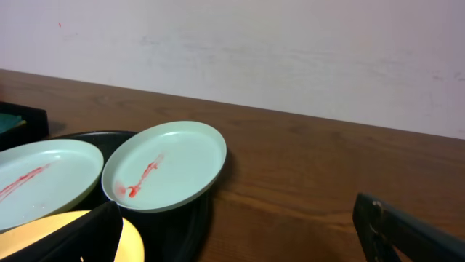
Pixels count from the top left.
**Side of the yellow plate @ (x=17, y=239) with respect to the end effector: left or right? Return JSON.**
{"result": "left"}

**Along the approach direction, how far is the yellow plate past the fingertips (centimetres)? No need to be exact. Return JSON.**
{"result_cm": 11}

